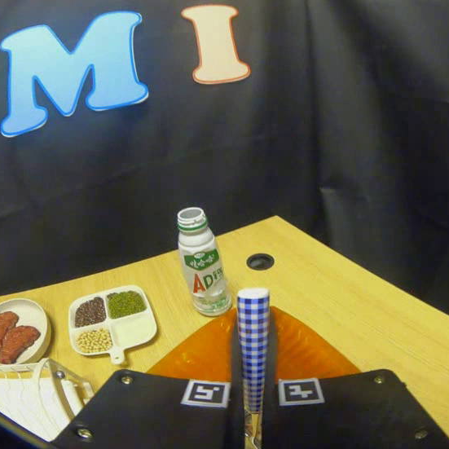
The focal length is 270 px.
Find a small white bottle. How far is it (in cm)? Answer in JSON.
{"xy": [202, 261], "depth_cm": 31.6}
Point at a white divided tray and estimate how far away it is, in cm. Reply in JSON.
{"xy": [138, 327], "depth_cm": 33.2}
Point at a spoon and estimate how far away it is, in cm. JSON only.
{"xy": [253, 345], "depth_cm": 9.9}
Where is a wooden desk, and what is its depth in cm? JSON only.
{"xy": [398, 326], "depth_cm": 31.4}
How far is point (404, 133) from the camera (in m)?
0.62
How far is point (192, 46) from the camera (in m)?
0.57
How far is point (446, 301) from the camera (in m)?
0.61
